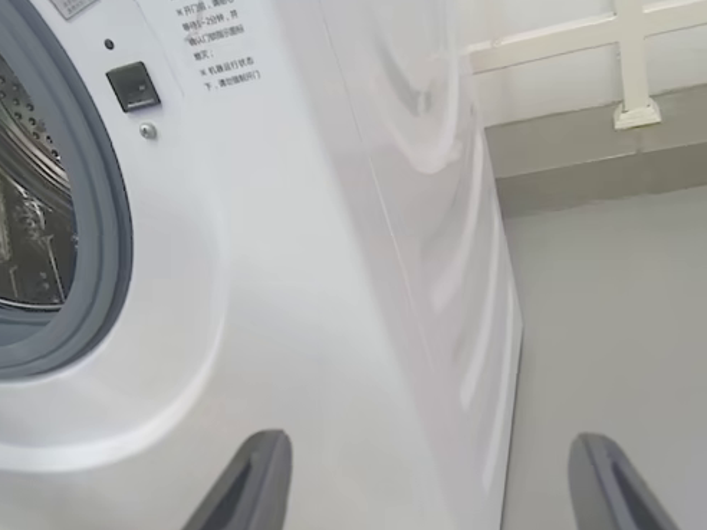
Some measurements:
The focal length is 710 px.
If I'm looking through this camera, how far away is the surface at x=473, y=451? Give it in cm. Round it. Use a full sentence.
In this image, the depth of the surface at x=473, y=451 is roughly 57 cm.
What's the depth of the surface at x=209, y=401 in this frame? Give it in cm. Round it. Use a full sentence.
Measured from the camera, the surface at x=209, y=401 is 48 cm away.
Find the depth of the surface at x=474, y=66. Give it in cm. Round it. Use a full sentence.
Seen from the camera, the surface at x=474, y=66 lies at a depth of 129 cm.
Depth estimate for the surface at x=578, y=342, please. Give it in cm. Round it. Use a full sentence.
The surface at x=578, y=342 lies at roughly 86 cm from the camera.
